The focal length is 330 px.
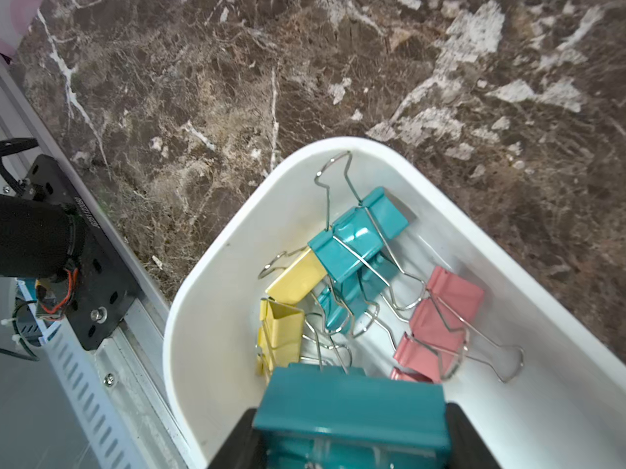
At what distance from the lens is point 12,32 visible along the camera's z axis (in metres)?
0.473

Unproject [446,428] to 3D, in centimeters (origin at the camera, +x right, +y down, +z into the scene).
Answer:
(2.9, 3.9, 6.7)

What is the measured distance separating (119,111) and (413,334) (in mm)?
332

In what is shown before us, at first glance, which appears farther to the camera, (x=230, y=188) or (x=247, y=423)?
(x=230, y=188)

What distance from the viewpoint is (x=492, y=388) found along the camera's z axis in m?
0.162

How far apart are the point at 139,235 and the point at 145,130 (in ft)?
0.298

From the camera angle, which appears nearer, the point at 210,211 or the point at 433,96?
the point at 433,96

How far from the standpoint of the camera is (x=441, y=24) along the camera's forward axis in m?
0.204

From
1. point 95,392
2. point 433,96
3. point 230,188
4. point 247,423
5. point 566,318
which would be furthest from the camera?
point 95,392

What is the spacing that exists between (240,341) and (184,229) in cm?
11.1

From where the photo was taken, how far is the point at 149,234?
11.69 inches

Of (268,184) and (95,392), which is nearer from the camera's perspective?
(268,184)

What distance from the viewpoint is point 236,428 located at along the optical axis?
7.3 centimetres

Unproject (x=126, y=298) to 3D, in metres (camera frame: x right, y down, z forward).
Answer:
(-0.152, 0.049, 0.287)

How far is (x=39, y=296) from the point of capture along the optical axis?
32.7 centimetres

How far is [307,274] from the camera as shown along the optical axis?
195mm

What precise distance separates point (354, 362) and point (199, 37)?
0.283m

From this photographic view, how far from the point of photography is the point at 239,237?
0.174m

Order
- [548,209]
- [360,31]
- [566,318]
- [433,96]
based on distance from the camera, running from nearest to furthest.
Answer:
[566,318] < [548,209] < [433,96] < [360,31]

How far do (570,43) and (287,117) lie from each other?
0.586 ft

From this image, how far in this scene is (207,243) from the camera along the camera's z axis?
266 millimetres

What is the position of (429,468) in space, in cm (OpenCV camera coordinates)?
(2.5, 4.6, 6.7)

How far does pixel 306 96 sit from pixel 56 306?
0.279 meters
